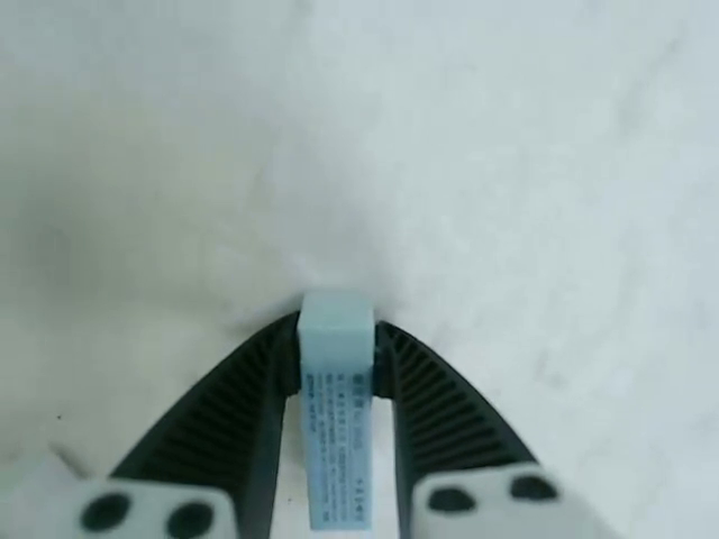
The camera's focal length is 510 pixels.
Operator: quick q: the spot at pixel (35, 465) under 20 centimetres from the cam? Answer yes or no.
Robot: Yes.
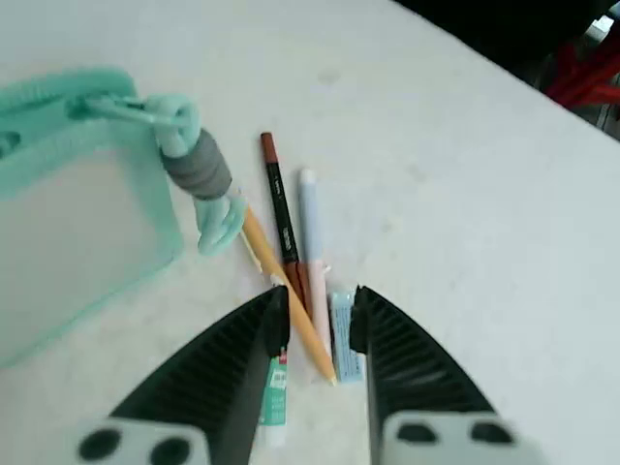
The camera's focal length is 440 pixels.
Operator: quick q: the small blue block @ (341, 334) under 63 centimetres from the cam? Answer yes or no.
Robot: Yes.
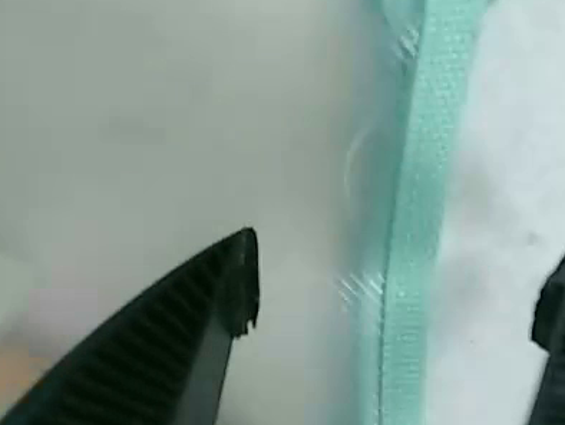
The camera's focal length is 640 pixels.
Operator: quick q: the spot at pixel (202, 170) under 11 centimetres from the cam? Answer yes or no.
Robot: No.
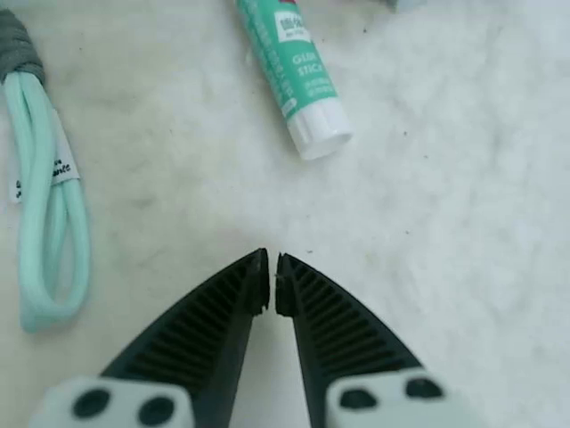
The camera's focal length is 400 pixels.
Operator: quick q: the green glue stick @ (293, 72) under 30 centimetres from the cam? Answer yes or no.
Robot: Yes.
